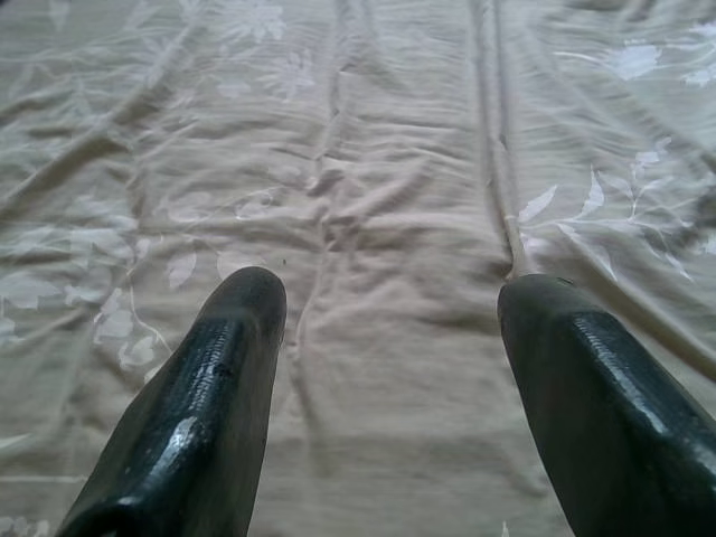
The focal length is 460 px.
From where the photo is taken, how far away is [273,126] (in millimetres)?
391

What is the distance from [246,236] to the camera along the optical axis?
0.336 meters

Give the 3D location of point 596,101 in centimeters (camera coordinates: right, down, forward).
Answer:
(21.4, -15.0, 40.3)

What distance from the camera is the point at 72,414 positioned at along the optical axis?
274 mm

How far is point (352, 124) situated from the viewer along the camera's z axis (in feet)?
1.286

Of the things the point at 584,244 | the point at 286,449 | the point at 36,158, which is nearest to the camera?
the point at 286,449

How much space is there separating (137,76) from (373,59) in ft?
0.732

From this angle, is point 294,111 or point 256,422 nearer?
point 256,422

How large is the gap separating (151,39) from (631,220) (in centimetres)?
46.8

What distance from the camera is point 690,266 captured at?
314mm

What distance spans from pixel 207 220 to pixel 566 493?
0.316 m

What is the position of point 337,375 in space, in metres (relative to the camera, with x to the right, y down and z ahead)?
(-0.014, 0.068, 0.286)

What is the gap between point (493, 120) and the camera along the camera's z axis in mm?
392

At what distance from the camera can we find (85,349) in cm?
29.4

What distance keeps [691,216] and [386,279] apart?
233 mm

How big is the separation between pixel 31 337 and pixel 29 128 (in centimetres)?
20.2

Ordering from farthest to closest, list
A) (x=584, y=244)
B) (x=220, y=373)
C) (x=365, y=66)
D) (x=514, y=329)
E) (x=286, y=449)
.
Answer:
(x=365, y=66)
(x=584, y=244)
(x=286, y=449)
(x=514, y=329)
(x=220, y=373)

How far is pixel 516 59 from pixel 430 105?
10.9cm

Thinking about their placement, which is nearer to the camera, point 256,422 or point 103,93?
point 256,422

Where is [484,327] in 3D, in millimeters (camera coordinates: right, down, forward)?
(83, 39, 298)

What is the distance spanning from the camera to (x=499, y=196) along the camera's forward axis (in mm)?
348

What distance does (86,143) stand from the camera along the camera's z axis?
0.379 m

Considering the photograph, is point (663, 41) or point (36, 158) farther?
point (663, 41)
